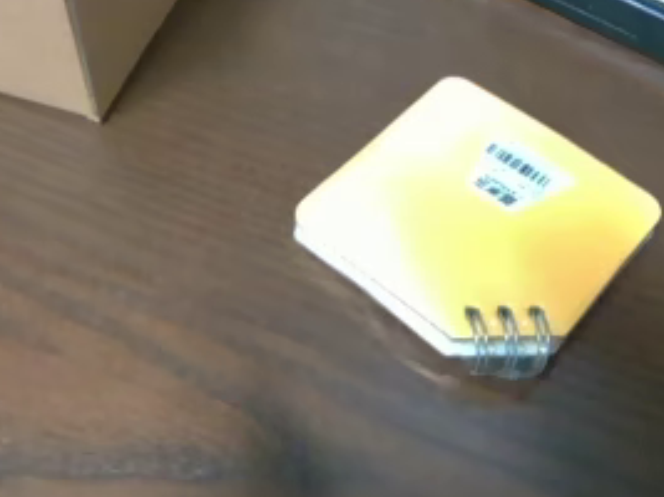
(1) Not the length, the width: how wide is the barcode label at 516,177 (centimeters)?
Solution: 2.1cm
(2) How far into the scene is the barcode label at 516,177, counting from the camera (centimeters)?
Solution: 23.8cm
